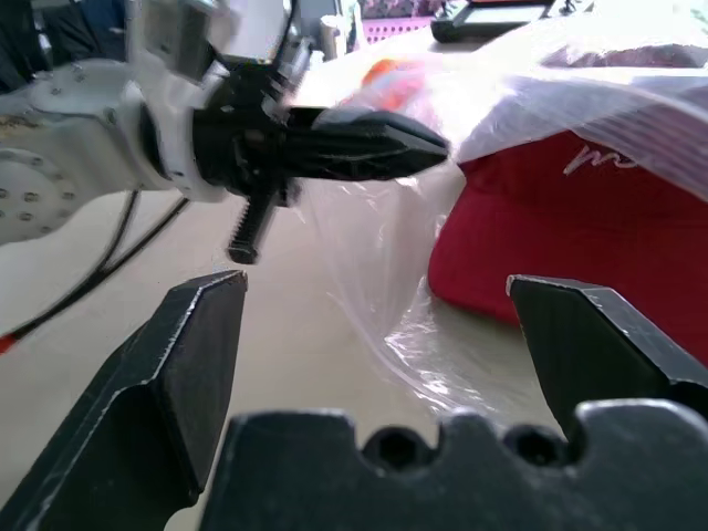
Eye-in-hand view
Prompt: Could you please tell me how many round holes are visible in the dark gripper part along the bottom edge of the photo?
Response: There are two round holes visible in it.

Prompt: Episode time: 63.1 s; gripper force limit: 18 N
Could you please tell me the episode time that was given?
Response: The episode time given is 63.1 s.

Prompt: what is distance of the spot at (x=547, y=350) to the camera
(in inches)
Response: 3.5 inches

Prompt: The spot at (x=82, y=115) is how far from the camera? (in inches)
Response: 7.7 inches

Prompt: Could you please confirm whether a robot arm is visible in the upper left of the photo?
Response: Yes, a pale robot arm with a black gripper is visible there.

Prompt: Camera-wise, the spot at (x=39, y=169) or the spot at (x=185, y=456), which is closer?
Response: the spot at (x=185, y=456)

Prompt: The spot near (x=575, y=227) is how far from the camera? (in inches)
Response: 10.3 inches

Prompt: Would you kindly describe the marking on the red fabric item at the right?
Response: It has pale, cursive-style lettering on it.

